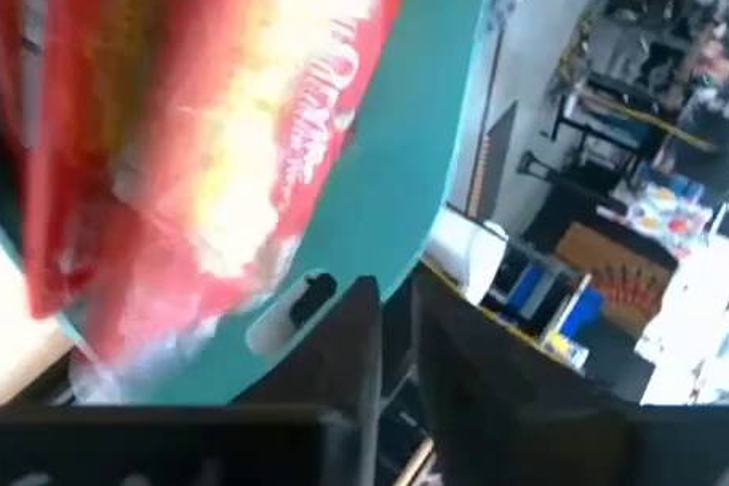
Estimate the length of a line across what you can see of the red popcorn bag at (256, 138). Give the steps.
Actual size ≈ 6.1 cm
Opposite edges: (148, 113), (335, 157)
Size in pixels = sqrt((335 - 148)^2 + (157 - 113)^2) = 192 px
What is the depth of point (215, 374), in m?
0.23
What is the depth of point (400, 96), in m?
0.23
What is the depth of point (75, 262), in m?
0.15
